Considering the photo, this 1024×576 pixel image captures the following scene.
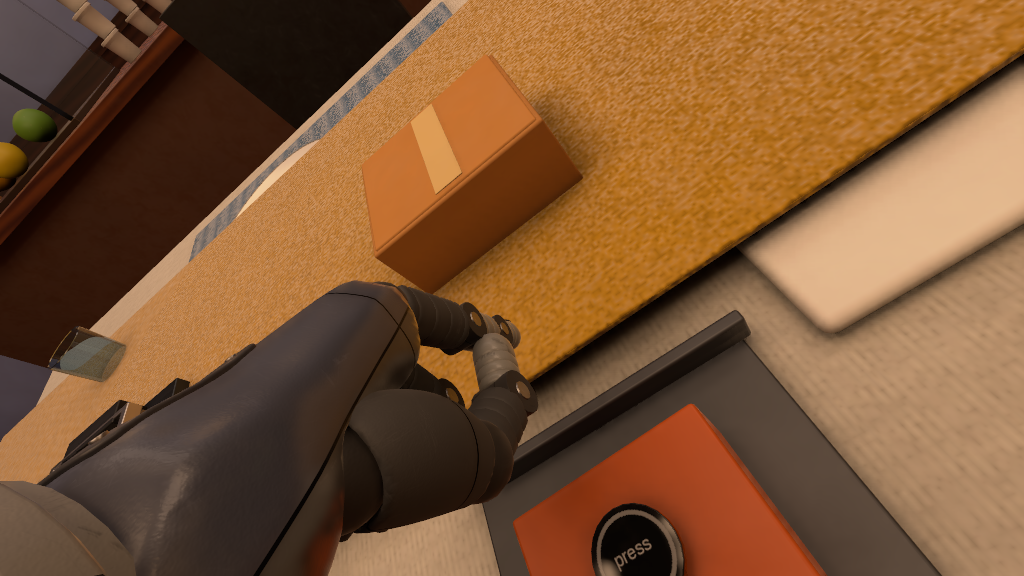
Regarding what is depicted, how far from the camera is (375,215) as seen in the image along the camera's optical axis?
1.178 feet

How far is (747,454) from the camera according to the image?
22.1 cm

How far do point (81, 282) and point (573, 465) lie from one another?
243.8cm

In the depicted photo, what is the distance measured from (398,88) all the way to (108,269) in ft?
6.493

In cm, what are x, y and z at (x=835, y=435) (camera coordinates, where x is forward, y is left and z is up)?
(21.3, -14.6, -6.7)

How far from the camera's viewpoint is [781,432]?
21.8 cm

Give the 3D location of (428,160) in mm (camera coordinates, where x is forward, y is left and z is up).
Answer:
(351, 62, 95)

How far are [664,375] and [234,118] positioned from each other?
1.897 m

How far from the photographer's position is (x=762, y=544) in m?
0.164

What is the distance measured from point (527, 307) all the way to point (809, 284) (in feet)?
0.522

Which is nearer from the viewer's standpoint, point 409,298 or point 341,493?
point 341,493

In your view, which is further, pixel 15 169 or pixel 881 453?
pixel 15 169

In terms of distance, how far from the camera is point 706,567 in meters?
0.169

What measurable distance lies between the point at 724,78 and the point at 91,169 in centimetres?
211.6

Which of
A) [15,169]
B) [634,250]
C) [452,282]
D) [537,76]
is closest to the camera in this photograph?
[634,250]

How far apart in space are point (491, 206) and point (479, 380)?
0.620ft

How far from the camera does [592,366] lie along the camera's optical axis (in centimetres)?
29.9

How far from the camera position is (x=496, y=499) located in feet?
0.928

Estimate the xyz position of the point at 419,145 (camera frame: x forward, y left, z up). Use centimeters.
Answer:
(37.0, 7.3, 11.2)

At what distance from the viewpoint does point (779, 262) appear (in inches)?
9.83

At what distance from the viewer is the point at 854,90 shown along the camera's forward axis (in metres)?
0.255

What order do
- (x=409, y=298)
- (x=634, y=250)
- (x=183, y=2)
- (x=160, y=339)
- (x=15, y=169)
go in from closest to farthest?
1. (x=409, y=298)
2. (x=634, y=250)
3. (x=160, y=339)
4. (x=183, y=2)
5. (x=15, y=169)

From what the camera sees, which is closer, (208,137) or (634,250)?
(634,250)
